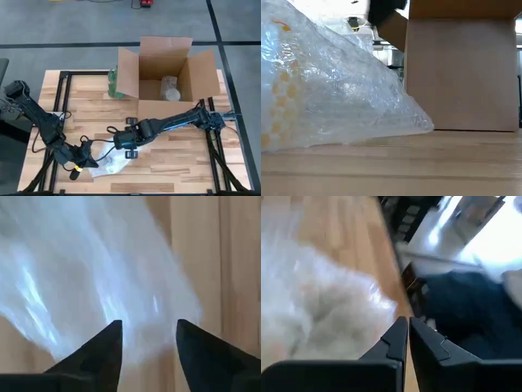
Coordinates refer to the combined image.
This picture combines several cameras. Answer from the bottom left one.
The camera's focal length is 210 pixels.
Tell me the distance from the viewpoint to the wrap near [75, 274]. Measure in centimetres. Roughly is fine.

Roughly 26 cm.

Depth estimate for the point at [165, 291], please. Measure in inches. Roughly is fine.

Around 11 in.

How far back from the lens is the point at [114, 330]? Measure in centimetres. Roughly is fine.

Maybe 9 cm.

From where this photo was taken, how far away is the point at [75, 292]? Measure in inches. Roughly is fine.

I'd estimate 10 in.

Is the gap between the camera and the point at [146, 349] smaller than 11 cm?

no

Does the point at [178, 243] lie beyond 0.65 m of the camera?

no

